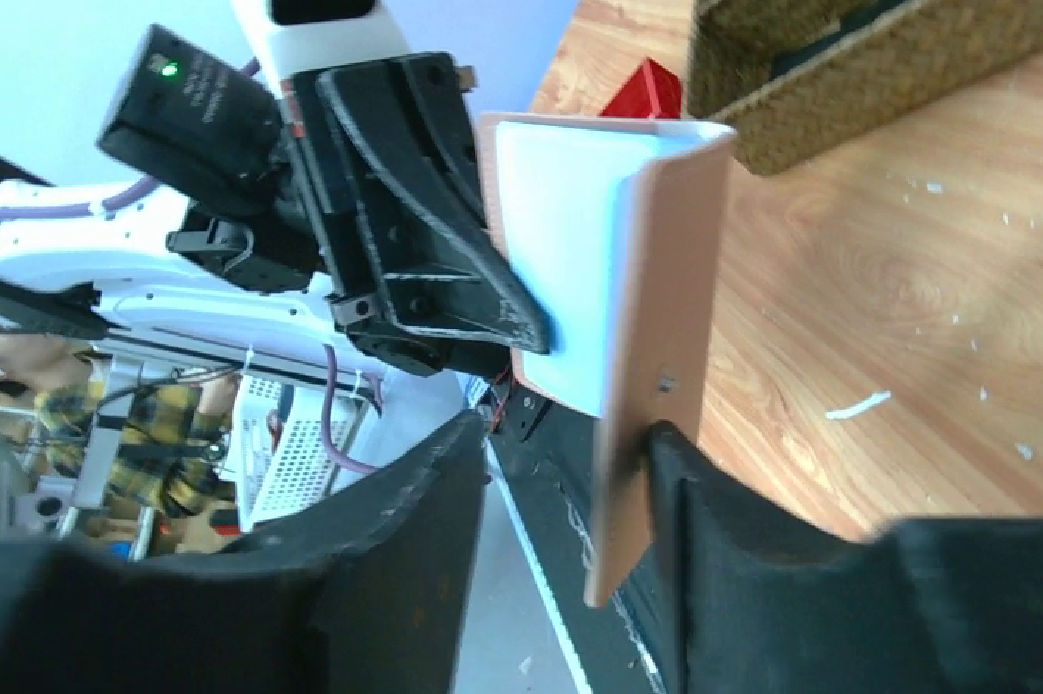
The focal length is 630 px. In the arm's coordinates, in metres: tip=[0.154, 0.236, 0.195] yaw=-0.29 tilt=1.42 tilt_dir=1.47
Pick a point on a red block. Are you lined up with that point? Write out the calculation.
Red block: pixel (649, 96)
Where the gripper would land if it went straight down: (941, 518)
Offset right in the picture ≈ -0.127 m
Offset up in the picture ≈ 0.328 m
Picture right, in the arm's axes = (cos(yaw), sin(yaw)) = (cos(-0.29), sin(-0.29)) = (0.958, -0.286)
Picture up, in the arm's axes = (-sin(yaw), cos(yaw)) = (0.286, 0.958)
Move = offset right * picture right + offset up * picture up = -0.127 * (0.958, -0.286) + 0.328 * (0.286, 0.958) = (-0.028, 0.351) m
Target = tip + move = (0.154, 0.236) + (-0.028, 0.351) = (0.126, 0.587) m
Length of the move = sqrt((-0.028)^2 + 0.351^2) = 0.352 m
Lined up (within 0.02 m)? 0.352 >= 0.02, so no
